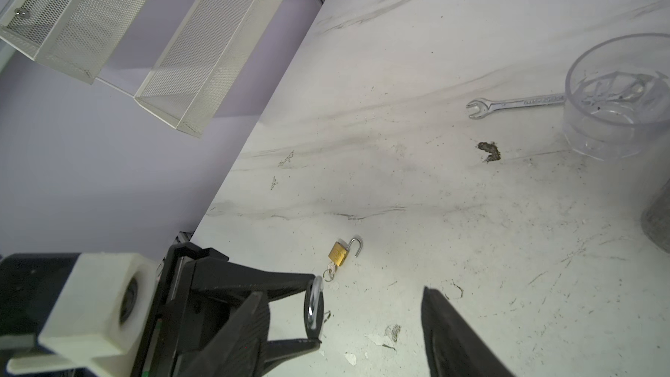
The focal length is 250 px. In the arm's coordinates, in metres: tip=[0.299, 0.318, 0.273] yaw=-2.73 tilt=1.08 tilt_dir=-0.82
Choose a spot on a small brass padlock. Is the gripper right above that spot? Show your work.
Small brass padlock: at (339, 253)
Where the gripper would land: (458, 306)
Offset right in the image ≈ -0.152 m
Offset up in the image ≈ 0.067 m
Image right, in the arm's axes = (cos(yaw), sin(yaw)) = (cos(-2.73), sin(-2.73)) = (-0.916, -0.400)
Image up, in the arm's axes = (-sin(yaw), cos(yaw)) = (0.400, -0.916)
Move = offset right · image right + offset up · image up = -0.152 · (-0.916, -0.400) + 0.067 · (0.400, -0.916) = (0.166, -0.001) m
Goal = tip + move = (0.299, 0.318) + (0.166, -0.001) = (0.465, 0.317) m
Distance to move = √(0.166² + (-0.001)²) = 0.166 m
Lined up (within 0.02 m)? 0.166 ≥ 0.02, so no
